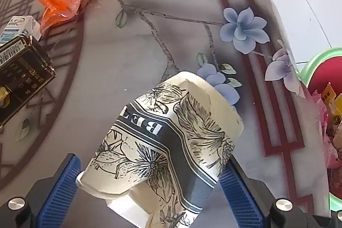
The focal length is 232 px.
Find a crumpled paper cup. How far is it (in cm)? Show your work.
Location: (168, 142)
Edge pixels: (115, 121), (210, 194)
Size in the image = √((210 - 115)² + (194 - 121)²) = 120 px
True size ≈ 5.7 cm
Depth = focal length · true size / size in the image = 232 · 5.7 / 120 = 11.0 cm
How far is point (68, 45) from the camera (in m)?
0.288
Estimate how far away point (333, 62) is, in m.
0.275
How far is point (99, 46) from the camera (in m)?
0.273
